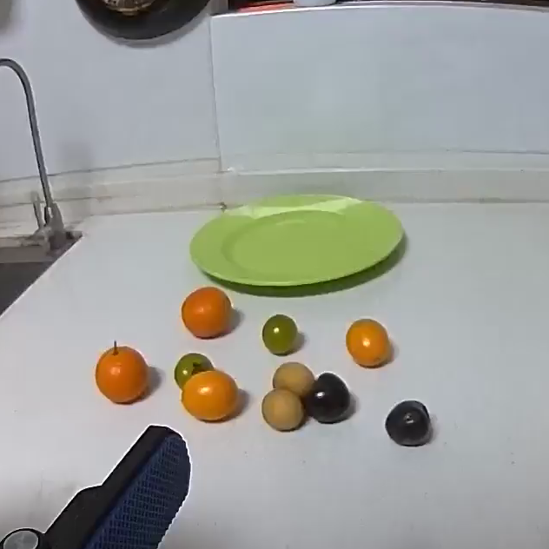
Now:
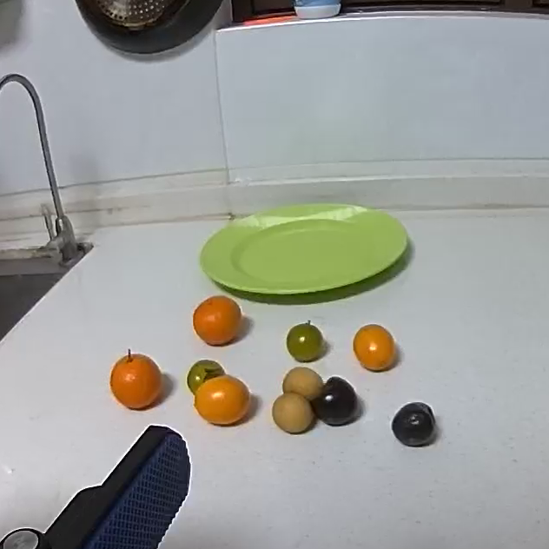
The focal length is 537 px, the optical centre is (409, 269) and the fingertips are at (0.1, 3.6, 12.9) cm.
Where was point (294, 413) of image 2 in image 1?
[285, 409]
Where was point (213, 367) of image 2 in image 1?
[201, 360]
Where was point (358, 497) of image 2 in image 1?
[350, 498]
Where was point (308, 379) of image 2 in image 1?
[300, 374]
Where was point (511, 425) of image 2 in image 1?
[508, 425]
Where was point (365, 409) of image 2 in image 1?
[357, 407]
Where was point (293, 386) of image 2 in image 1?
[283, 381]
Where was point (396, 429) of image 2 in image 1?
[390, 428]
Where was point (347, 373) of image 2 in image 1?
[340, 369]
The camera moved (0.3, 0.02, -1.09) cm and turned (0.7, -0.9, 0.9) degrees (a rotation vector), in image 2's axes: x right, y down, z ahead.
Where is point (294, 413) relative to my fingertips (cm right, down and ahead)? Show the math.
Same point in image 1: (285, 409)
Lens distortion: small
Without the rotation = (285, 409) rotated by (-0.7, 0.9, -0.9) degrees = (296, 417)
Parallax in y = 417 − 413 = 4 px, too small to triangulate
Estimated depth ≈ 32.1 cm
Right of the camera ≈ -7.1 cm
Down from the camera ≈ 8.9 cm
Offset = (right, down, depth) − fingertips = (-7.1, 8.9, 32.1) − (0.1, 3.6, 12.9) = (-7.2, 5.3, 19.2) cm
Would the fingertips close on that exact spot? no
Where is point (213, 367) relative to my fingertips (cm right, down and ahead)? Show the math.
Same point in image 1: (201, 360)
Lens distortion: too large to triangulate
Estimated depth ≈ 35.3 cm
Right of the camera ≈ -13.7 cm
Down from the camera ≈ 6.8 cm
Offset = (right, down, depth) − fingertips = (-13.7, 6.8, 35.3) − (0.1, 3.6, 12.9) = (-13.8, 3.2, 22.4) cm
Would the fingertips close on that exact spot? no
